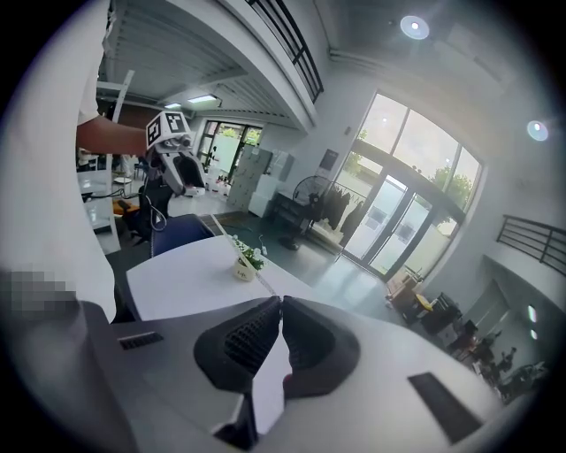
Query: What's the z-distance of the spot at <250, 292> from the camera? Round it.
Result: 0.6 meters.
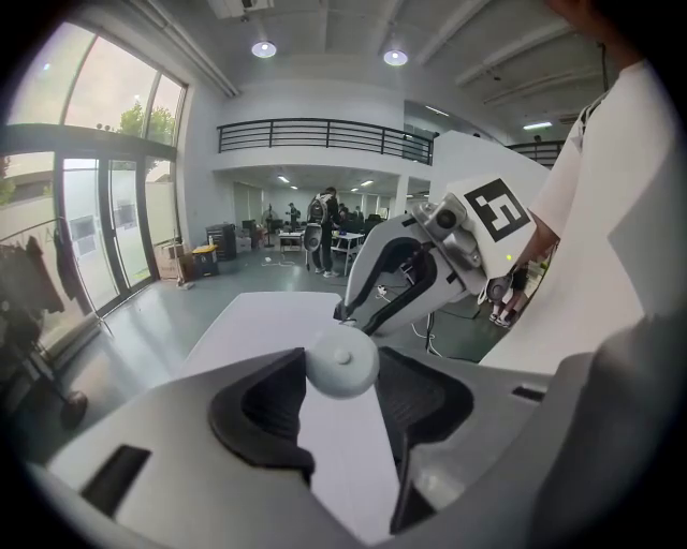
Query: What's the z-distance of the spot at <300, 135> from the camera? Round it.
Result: 3.8 meters.
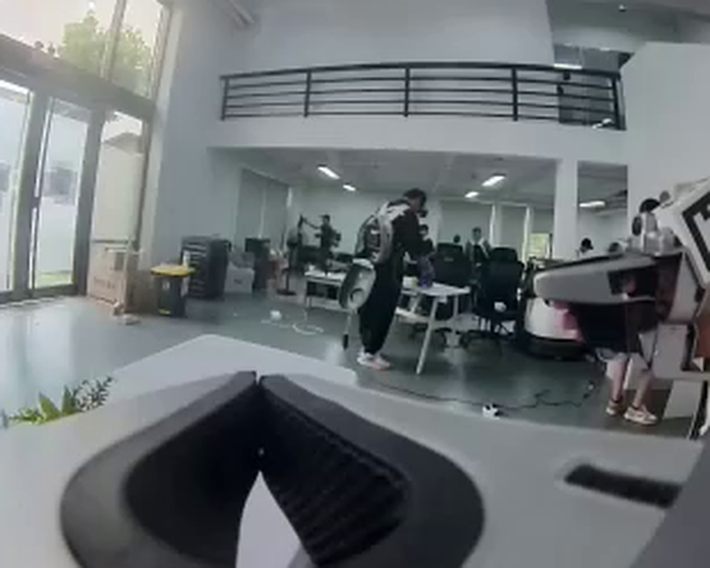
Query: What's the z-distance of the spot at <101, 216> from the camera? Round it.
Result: 3.8 meters.
